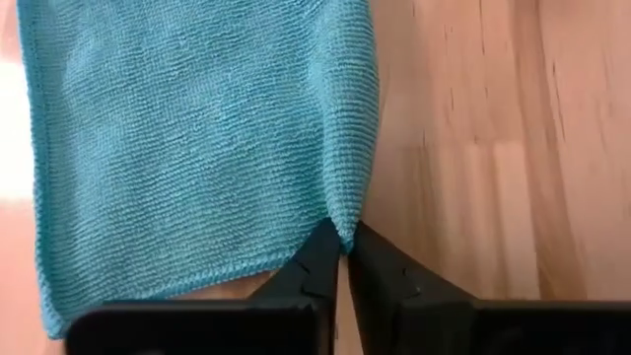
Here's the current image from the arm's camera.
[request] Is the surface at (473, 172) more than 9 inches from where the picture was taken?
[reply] no
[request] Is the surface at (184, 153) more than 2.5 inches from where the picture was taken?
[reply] yes
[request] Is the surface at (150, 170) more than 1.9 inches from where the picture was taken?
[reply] yes
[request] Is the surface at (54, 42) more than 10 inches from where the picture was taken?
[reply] no
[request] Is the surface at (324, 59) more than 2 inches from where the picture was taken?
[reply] yes
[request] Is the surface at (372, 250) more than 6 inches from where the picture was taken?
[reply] no
